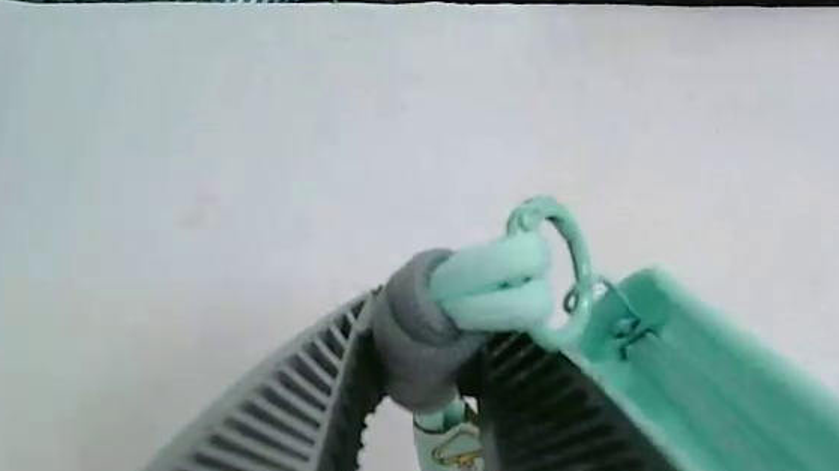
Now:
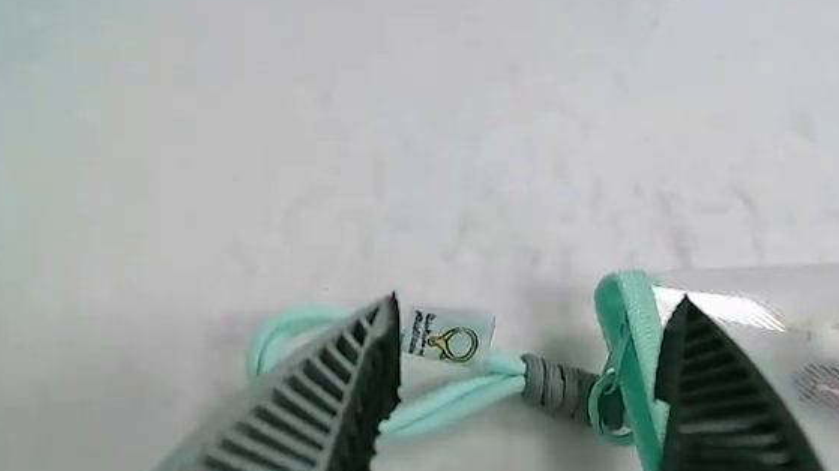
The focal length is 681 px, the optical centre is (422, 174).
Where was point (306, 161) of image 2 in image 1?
hidden
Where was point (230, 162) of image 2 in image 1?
hidden
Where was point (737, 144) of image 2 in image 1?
out of view
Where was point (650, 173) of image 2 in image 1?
out of view
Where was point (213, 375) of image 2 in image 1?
out of view
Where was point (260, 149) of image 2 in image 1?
hidden
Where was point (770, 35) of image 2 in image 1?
out of view
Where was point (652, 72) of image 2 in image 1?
out of view
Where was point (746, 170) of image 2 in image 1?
out of view
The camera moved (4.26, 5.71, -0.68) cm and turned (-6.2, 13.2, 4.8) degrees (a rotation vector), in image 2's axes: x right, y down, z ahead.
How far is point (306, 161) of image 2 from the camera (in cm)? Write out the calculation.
Same point in image 1: hidden, so can't triangulate
Depth ≈ 28.6 cm
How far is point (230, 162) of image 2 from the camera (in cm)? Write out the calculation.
Same point in image 1: hidden, so can't triangulate
Depth ≈ 28.5 cm
